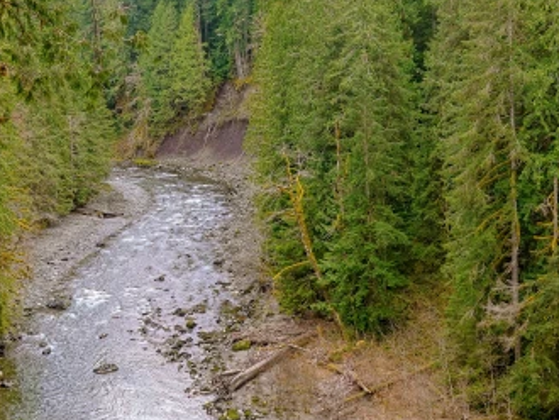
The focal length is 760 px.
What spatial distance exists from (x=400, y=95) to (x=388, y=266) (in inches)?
240

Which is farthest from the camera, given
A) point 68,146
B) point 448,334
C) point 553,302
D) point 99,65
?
point 68,146

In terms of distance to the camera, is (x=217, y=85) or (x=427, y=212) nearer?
(x=427, y=212)

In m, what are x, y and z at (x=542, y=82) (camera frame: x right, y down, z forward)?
(6.77, -3.30, 20.23)

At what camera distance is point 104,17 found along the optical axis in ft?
25.3

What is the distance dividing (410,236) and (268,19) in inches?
615

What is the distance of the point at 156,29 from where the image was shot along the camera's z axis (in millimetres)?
67246

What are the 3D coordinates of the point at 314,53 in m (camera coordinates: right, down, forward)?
(1.24, -5.80, 28.32)

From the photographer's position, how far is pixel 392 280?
25.8 metres

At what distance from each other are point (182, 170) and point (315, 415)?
1738 inches

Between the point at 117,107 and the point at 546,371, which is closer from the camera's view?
the point at 546,371

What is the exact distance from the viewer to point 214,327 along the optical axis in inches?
1171

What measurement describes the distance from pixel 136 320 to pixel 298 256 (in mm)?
7074

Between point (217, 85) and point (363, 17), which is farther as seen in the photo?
point (217, 85)

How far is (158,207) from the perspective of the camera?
50.3 metres

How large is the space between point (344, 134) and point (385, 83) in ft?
8.56

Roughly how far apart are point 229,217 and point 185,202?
626cm

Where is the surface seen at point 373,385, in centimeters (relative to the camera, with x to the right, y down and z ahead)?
(291, 550, 2395)

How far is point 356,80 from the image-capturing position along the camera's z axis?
25.6 metres

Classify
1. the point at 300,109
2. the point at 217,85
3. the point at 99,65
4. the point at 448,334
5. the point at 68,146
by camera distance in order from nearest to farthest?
the point at 99,65 < the point at 448,334 < the point at 300,109 < the point at 68,146 < the point at 217,85

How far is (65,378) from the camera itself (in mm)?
24440

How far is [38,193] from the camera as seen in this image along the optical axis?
141ft

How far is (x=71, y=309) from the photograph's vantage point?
31560mm
